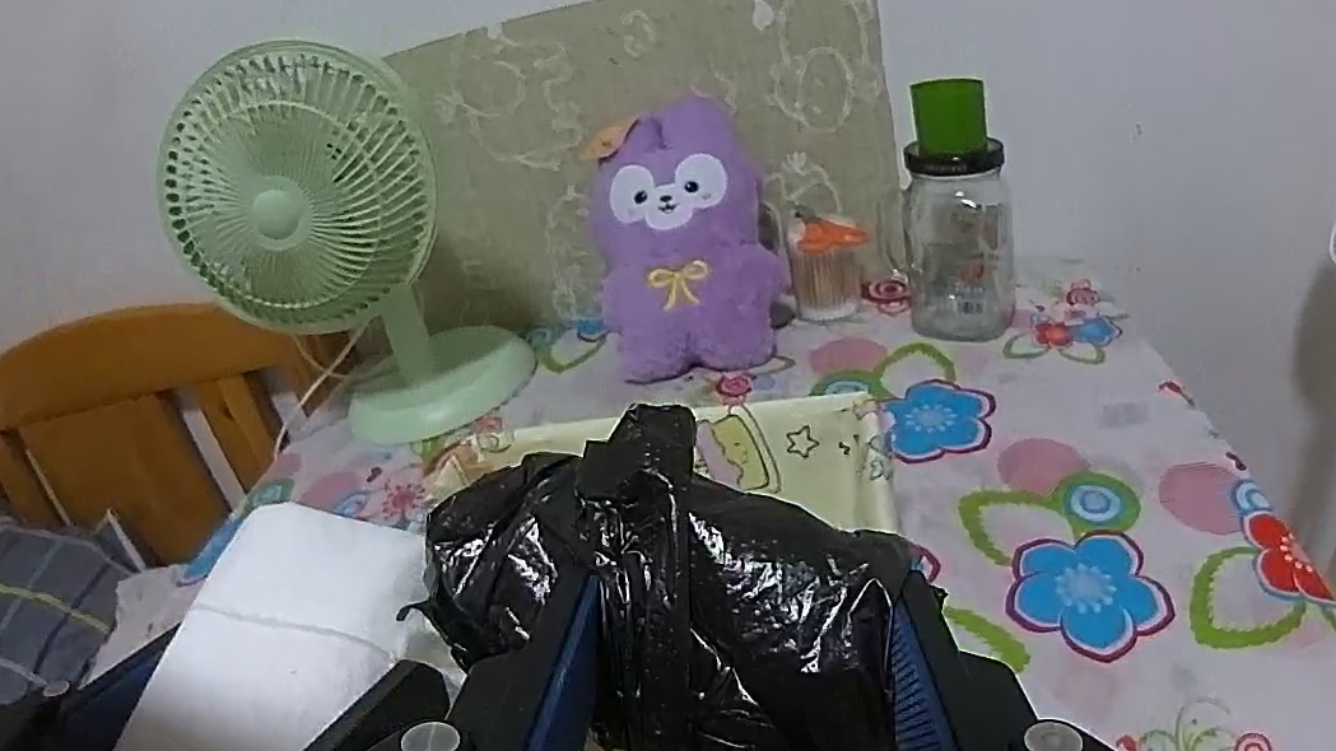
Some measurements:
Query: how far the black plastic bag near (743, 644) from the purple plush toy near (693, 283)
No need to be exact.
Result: ~19 in
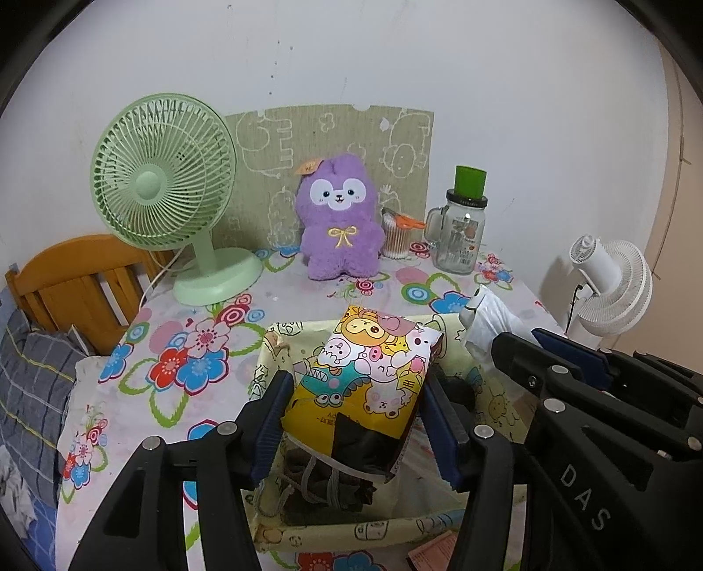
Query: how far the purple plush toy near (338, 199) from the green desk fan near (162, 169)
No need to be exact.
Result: ~10 in
